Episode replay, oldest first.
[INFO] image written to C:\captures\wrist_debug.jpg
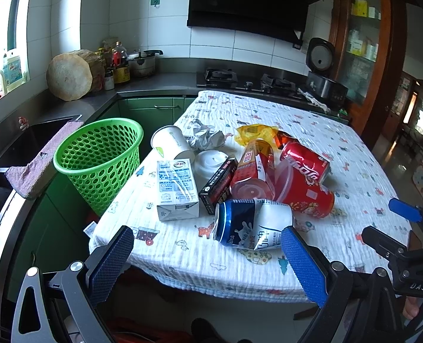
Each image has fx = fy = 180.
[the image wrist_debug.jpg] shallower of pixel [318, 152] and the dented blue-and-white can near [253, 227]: The dented blue-and-white can near [253, 227]
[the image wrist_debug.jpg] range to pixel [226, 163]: 0.34 m
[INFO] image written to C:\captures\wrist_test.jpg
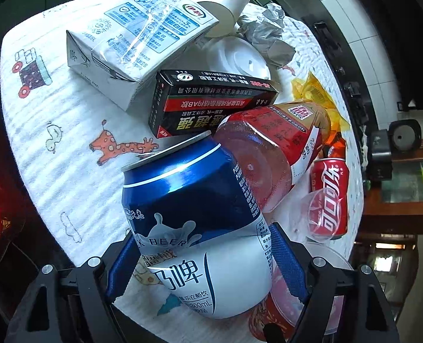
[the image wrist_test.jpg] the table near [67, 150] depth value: 0.09 m
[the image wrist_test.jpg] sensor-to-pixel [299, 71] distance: 0.29 m
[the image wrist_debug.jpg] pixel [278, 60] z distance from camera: 1.24 m
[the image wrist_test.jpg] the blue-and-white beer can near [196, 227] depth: 0.08 m
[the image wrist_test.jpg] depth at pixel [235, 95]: 0.12 m
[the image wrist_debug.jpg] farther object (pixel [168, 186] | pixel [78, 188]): Pixel [78, 188]
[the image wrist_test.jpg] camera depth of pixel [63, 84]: 0.09 m
